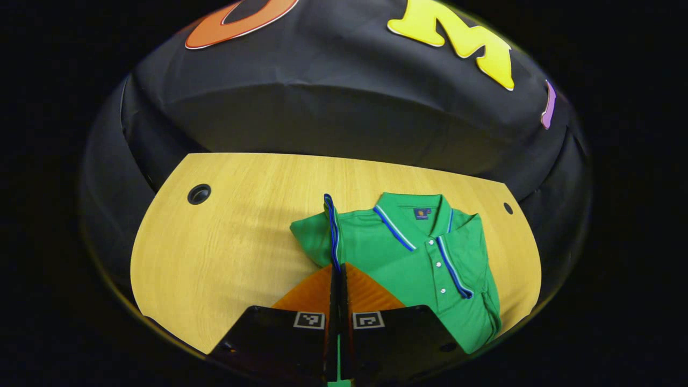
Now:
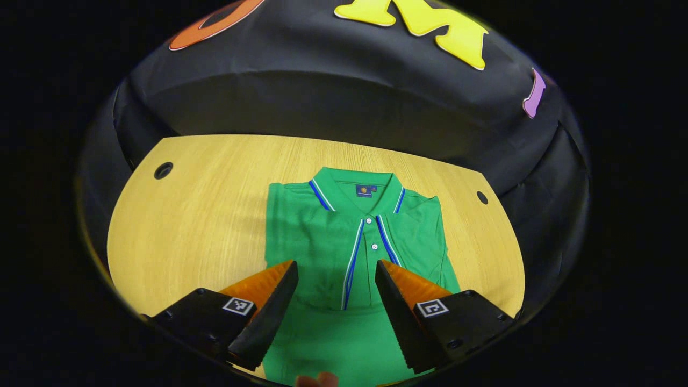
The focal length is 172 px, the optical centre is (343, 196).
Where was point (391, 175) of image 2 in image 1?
[440, 197]
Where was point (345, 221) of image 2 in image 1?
[412, 244]
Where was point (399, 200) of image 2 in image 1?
[450, 220]
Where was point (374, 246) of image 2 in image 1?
[438, 264]
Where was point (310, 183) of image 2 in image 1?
[375, 209]
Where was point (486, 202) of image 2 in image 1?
[511, 212]
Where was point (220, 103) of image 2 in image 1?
[260, 118]
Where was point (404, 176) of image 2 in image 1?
[448, 195]
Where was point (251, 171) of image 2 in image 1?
[310, 196]
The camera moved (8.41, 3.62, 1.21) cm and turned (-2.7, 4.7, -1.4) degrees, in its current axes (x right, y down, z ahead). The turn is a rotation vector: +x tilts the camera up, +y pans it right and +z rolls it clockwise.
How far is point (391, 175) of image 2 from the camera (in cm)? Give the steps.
Match in image 1: (440, 197)
Lens distortion: too large to triangulate
Depth ~ 33.1 cm
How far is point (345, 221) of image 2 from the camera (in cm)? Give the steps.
Match in image 1: (412, 244)
Lens distortion: too large to triangulate
Depth ~ 24.4 cm
